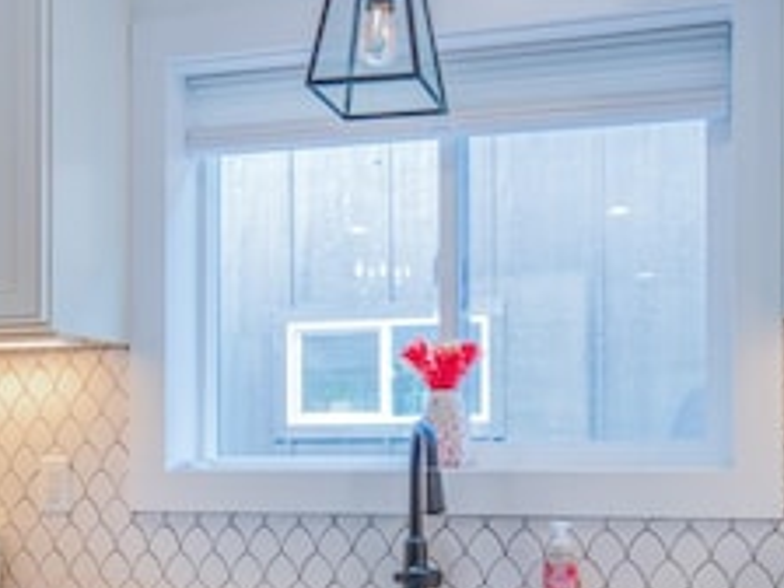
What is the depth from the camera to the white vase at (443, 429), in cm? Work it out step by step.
Edge pixels: (440, 389), (455, 470)
Physical size parallel to the image plane ~ 16.5 cm
Size in pixels = sqrt((455 - 440)**2 + (470 - 389)**2) = 82 px
Focal length ~ 1100 px
Depth = focal length * physical size / size in pixels = 1100 * 16.5 / 82 = 221.3 cm
